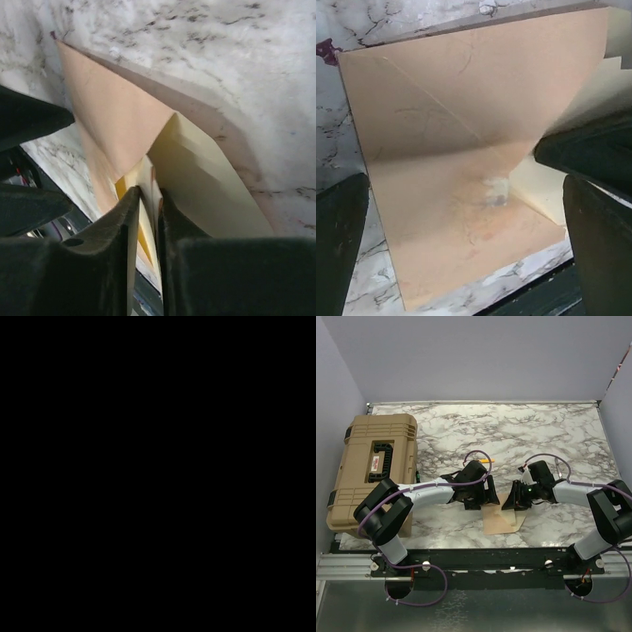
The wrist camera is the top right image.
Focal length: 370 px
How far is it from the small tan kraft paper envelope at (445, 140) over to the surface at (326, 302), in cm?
Just about 7.6 cm.

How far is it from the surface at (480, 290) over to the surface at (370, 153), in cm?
Just about 15.0 cm.

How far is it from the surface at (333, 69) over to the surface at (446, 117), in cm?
Just about 4.9 cm.

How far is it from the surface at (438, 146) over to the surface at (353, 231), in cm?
Just about 4.9 cm.

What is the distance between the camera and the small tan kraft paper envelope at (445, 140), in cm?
Roughly 16.0 cm.

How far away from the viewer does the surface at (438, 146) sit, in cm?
16.0 cm, roughly.

